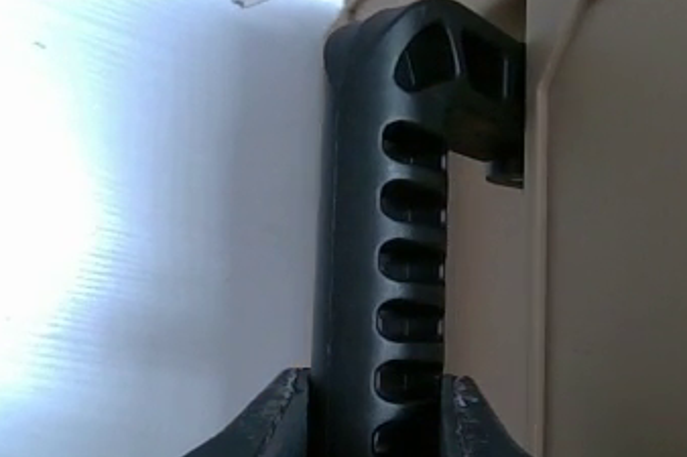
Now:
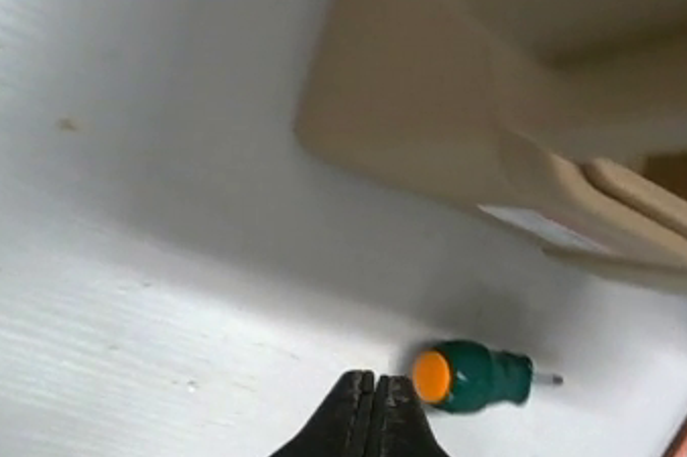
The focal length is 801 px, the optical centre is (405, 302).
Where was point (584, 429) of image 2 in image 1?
out of view
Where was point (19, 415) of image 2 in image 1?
out of view
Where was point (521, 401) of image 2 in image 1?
out of view
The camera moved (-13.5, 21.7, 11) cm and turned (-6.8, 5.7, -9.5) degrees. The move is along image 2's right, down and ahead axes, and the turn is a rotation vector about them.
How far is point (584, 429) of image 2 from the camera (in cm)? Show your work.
Same point in image 1: out of view, so can't triangulate
Depth ≈ 43.7 cm
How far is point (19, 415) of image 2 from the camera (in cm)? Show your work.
Same point in image 1: out of view, so can't triangulate
Depth ≈ 27.4 cm
